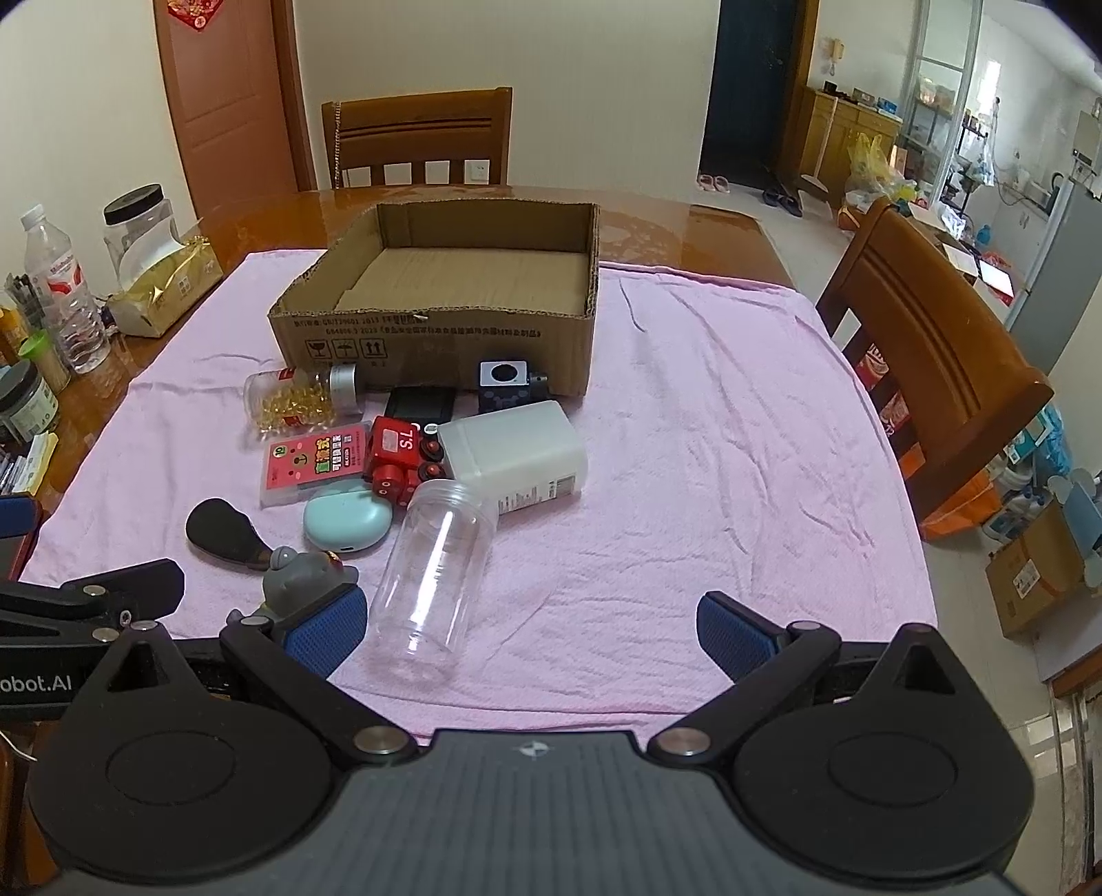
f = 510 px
If the robot picked up the white container at (522, 455), it would carry it to the pink cloth at (744, 471) by moving it to the right in the frame.
For the cardboard box at (426, 291) to end up where the white container at (522, 455) is, the camera-frame move is 9.9 centimetres right, 17.0 centimetres down and 16.6 centimetres back.
In this shot, the vertical image direction of the pink cloth at (744, 471) with respect to the cardboard box at (426, 291) is down.
